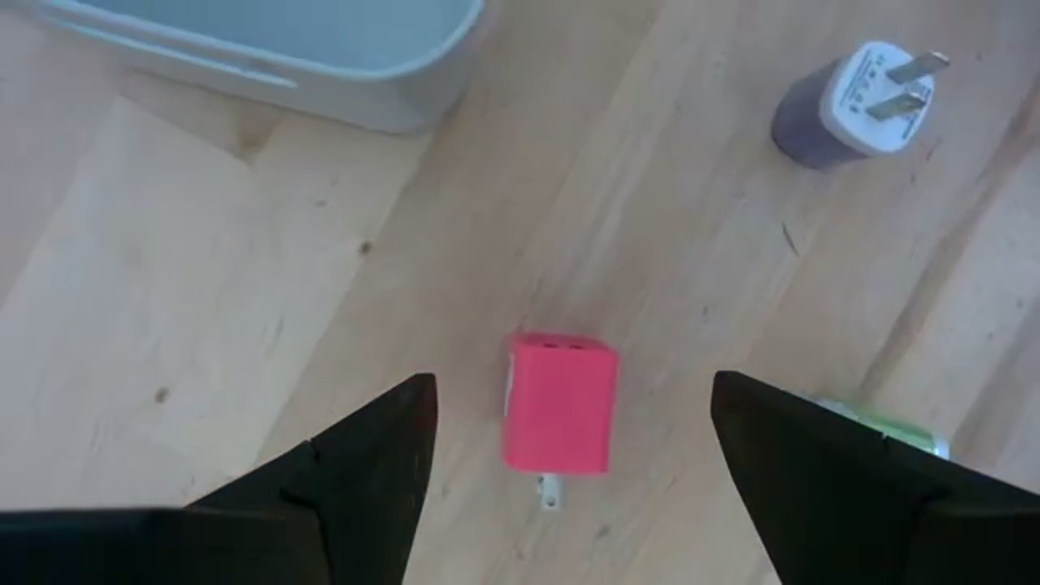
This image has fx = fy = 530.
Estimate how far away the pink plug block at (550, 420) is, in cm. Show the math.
Real size ≈ 3.2 cm
Edge pixels: (506, 418), (611, 425)
Size in the image = √((611 − 506)² + (425 − 418)²) = 105 px
Distance from the camera = focal length × real size ÷ size in the image = 530 × 3.2 ÷ 105 = 16.2 cm
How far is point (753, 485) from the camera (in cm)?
9.0
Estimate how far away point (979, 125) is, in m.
0.204
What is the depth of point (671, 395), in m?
0.199
